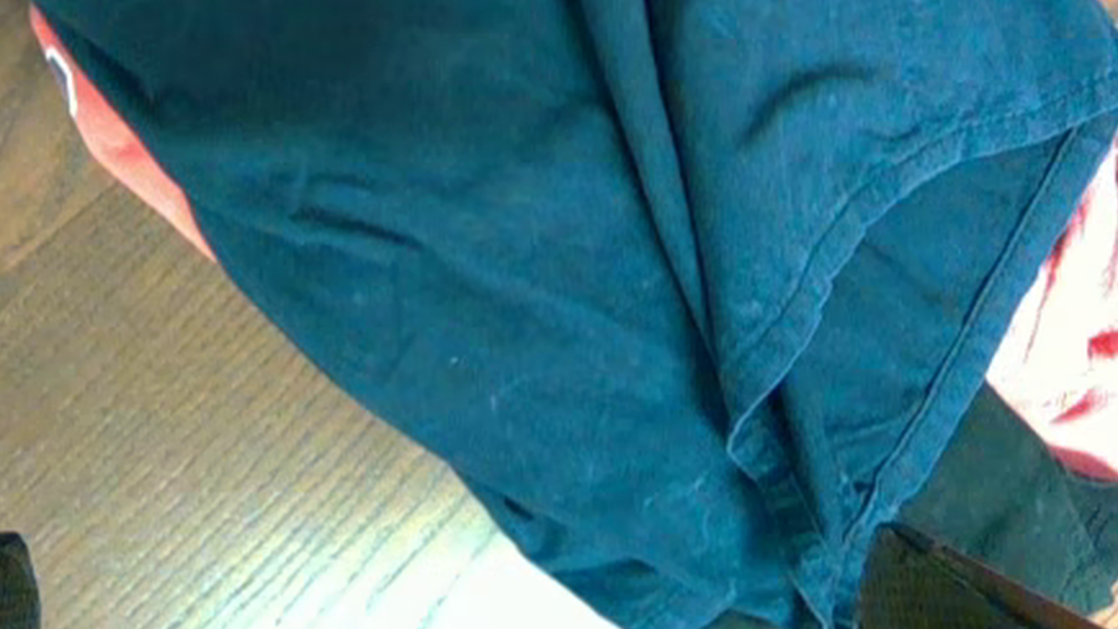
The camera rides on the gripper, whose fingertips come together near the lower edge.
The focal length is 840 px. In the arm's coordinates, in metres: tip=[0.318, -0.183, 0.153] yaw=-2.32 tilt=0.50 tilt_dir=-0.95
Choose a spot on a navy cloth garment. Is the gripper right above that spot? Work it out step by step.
Navy cloth garment: pixel (629, 114)
Going straight down, the gripper lands at: (384, 439)
Offset right in the image: about 0.060 m
Offset up in the image: about 0.088 m
Image right, in the arm's axes = (cos(yaw), sin(yaw)) = (cos(-2.32), sin(-2.32)) = (-0.681, -0.732)
Image up, in the arm's axes = (-sin(yaw), cos(yaw)) = (0.732, -0.681)
Move = offset right * image right + offset up * image up = 0.060 * (-0.681, -0.732) + 0.088 * (0.732, -0.681) = (0.024, -0.104) m
New position = tip + move = (0.318, -0.183) + (0.024, -0.104) = (0.342, -0.287) m
Distance to move = sqrt(0.024^2 + (-0.104)^2) = 0.107 m
Lined up (within 0.02 m)? 0.107 >= 0.02, so no
